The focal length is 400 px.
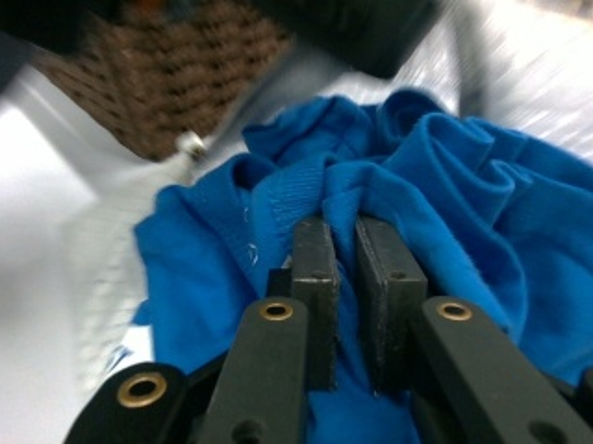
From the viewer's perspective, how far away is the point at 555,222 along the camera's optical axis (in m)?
0.117

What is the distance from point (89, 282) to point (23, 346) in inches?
1.31

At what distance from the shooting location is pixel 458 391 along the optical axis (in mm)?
54

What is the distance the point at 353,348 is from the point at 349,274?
0.017 meters

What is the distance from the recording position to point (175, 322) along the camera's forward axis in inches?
4.27

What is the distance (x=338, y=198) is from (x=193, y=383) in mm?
61

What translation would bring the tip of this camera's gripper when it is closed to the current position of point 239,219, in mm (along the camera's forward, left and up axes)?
(7, 28, 7)

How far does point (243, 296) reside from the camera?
0.113 metres

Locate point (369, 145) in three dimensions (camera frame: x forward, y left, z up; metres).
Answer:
(0.148, -0.027, 0.028)

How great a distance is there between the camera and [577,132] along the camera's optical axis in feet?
0.783

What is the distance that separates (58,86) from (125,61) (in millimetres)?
120

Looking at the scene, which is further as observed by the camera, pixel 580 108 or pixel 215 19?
pixel 580 108

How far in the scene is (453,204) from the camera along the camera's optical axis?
104mm

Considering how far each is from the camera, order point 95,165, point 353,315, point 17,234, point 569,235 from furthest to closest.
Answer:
point 95,165
point 17,234
point 569,235
point 353,315

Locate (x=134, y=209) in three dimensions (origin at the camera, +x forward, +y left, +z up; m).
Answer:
(0.205, 0.082, 0.006)

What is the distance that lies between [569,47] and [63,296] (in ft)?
1.273

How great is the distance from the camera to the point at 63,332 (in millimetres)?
160

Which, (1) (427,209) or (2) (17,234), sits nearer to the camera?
(1) (427,209)

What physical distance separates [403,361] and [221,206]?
0.240 feet

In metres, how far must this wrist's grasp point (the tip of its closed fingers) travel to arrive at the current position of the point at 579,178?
0.084

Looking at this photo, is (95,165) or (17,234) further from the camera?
(95,165)

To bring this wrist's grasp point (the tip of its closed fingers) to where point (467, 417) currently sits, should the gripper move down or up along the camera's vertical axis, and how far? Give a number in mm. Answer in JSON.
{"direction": "down", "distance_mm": 19}

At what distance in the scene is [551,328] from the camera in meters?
0.101

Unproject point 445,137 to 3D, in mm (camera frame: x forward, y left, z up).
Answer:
(120, -45, 25)

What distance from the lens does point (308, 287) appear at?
7.6 cm

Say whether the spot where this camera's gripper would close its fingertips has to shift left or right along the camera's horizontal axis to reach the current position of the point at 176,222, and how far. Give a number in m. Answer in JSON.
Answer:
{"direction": "left", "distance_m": 0.050}

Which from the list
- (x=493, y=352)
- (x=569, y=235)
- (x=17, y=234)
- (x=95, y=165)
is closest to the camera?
(x=493, y=352)
